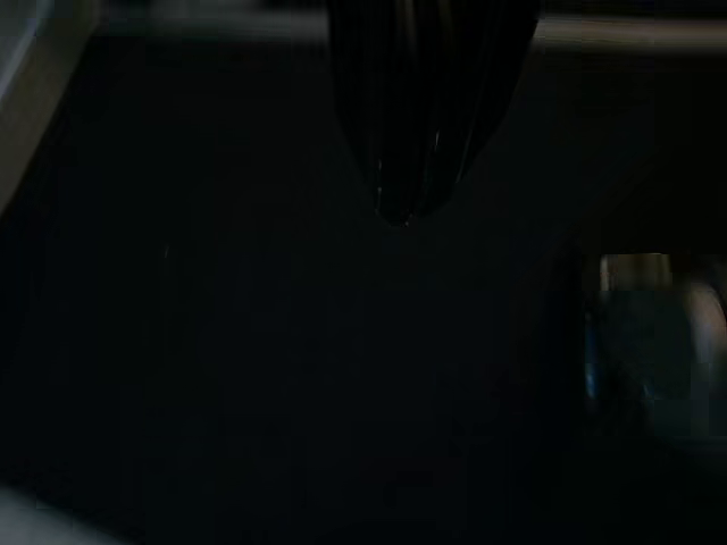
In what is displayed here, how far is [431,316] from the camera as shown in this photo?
0.40 m

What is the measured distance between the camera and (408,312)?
0.41 metres
